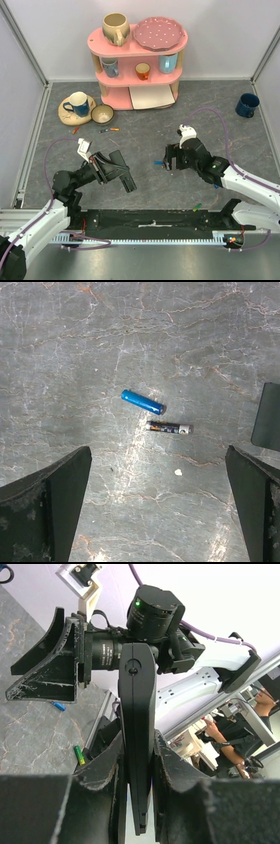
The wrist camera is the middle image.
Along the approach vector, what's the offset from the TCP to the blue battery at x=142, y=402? It's 3 inches.
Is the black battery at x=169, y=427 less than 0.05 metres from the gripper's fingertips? No.
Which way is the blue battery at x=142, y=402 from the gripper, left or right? Left.
